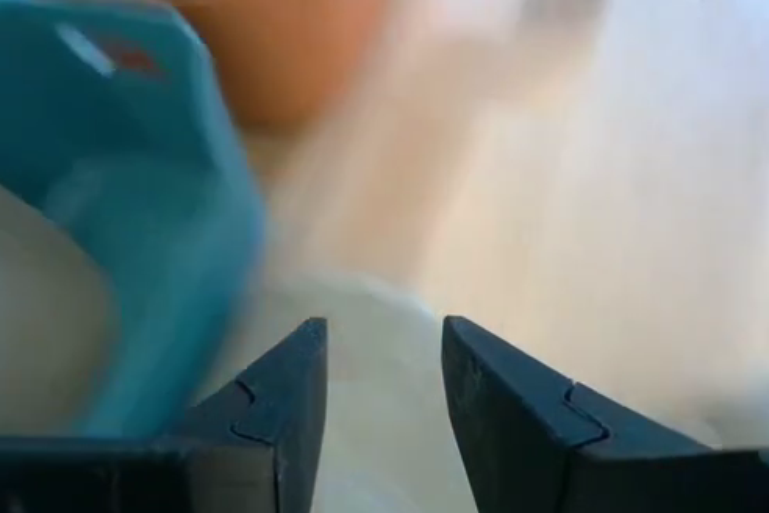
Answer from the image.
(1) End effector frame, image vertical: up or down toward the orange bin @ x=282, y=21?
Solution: Up
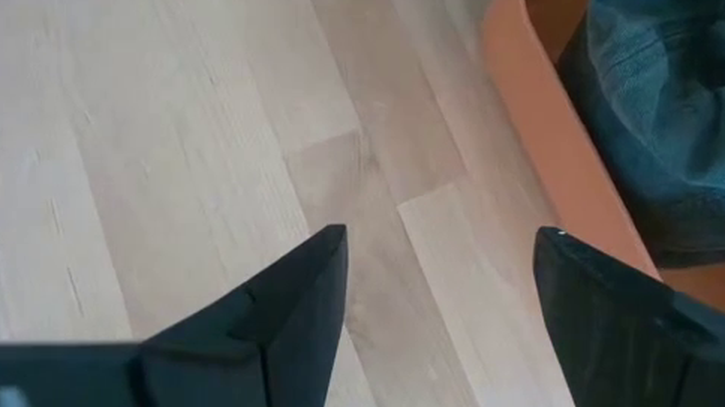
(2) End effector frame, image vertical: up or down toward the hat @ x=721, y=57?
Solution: Up
